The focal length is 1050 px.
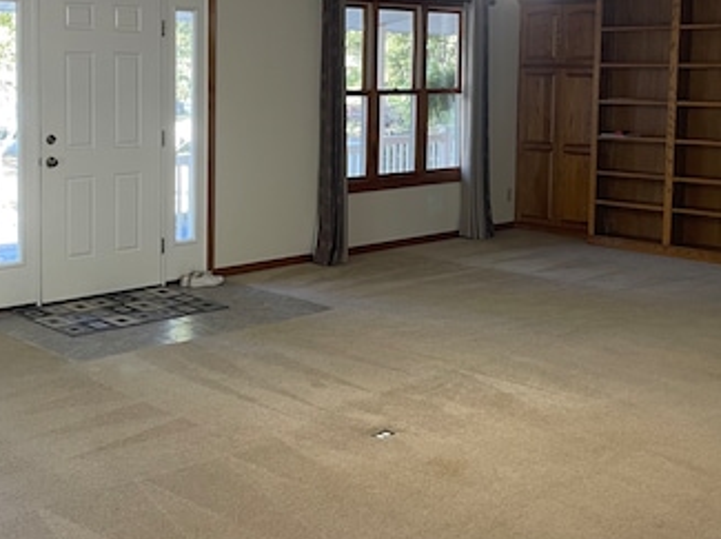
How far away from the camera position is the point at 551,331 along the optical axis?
6.18m

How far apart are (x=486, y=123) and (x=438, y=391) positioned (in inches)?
179

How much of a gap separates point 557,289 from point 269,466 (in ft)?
12.0

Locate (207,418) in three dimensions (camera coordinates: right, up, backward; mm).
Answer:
(-666, -640, -4625)

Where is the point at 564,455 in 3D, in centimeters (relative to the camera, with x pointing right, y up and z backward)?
(81, -73, -430)

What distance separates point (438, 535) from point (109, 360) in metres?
2.43

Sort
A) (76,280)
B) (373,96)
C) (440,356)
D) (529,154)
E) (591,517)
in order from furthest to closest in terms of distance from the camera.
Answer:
(529,154) → (373,96) → (76,280) → (440,356) → (591,517)

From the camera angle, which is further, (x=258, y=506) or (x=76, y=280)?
(x=76, y=280)

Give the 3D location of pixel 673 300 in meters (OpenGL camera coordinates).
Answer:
(2.04, -0.19, -7.03)

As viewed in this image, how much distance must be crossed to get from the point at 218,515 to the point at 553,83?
6.76 metres

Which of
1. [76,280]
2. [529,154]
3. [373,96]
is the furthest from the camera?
[529,154]

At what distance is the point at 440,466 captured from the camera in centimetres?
416

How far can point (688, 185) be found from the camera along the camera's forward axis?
8.87 meters

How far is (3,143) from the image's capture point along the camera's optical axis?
6191 mm

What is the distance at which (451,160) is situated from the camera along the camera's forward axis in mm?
9179

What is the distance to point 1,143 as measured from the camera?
20.3 ft

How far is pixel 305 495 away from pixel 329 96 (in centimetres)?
444

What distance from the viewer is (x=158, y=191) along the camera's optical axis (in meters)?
7.02

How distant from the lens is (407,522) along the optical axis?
12.1 ft

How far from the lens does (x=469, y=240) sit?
9155mm

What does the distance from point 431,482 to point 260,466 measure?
0.65 meters

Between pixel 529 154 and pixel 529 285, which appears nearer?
pixel 529 285

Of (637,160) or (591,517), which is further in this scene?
(637,160)
